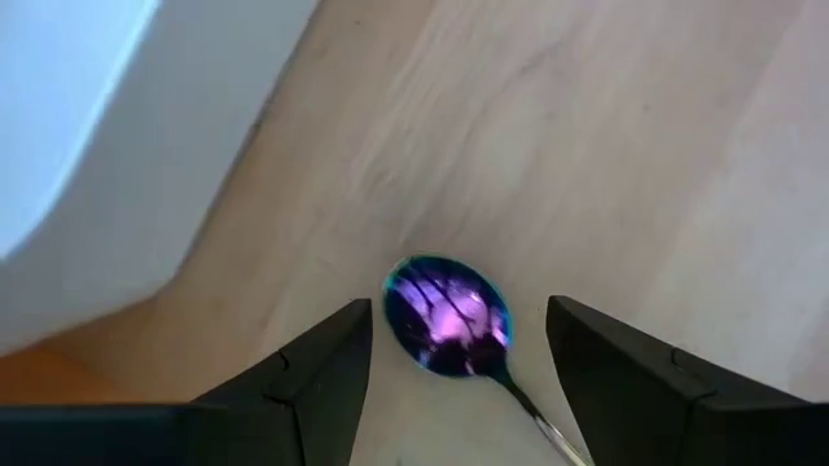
Find the depth of the iridescent purple spoon seen at (x=448, y=317).

It's about 112 millimeters away.

The iridescent purple spoon seen at (x=448, y=317): lateral and vertical shift needed to align the TCP?

Shift 2 millimeters to the left and 3 millimeters down.

